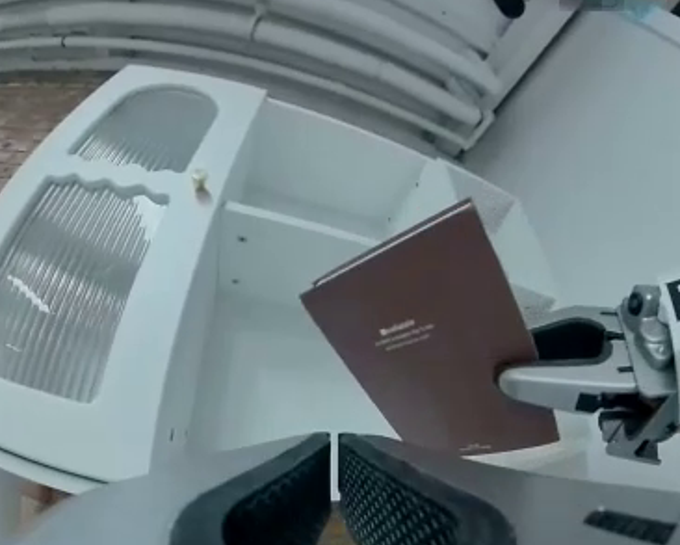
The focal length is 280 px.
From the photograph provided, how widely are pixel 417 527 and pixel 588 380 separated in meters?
0.172

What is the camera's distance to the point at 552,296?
0.528 m

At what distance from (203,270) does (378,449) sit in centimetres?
29.7

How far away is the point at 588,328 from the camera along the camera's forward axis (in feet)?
0.623

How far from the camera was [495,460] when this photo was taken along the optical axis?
30.0 cm

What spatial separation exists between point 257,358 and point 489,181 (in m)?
1.361

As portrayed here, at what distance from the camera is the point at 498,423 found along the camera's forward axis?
0.694 ft

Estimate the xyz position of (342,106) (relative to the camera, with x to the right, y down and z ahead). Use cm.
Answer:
(1.7, -79.8, 126.1)

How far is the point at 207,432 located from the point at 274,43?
123.0 centimetres

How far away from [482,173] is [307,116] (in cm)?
115.5

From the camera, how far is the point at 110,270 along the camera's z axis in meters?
0.240

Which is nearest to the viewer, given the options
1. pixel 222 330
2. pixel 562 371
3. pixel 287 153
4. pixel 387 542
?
pixel 387 542

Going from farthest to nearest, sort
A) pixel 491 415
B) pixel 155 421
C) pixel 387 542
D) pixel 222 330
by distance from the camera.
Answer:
pixel 222 330, pixel 491 415, pixel 155 421, pixel 387 542

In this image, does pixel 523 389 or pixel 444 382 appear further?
pixel 444 382

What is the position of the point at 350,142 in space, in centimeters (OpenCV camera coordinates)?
(2.4, -29.2, 60.3)

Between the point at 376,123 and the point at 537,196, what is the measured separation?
2.709ft

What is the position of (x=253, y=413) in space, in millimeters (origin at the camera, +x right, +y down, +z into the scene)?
(-151, 246, 440)

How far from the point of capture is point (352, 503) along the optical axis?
0.287 feet

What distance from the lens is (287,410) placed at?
1.525 ft

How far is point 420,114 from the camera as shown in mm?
1188

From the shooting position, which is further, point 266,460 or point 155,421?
point 155,421

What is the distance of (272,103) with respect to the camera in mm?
525

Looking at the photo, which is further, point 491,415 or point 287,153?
point 287,153
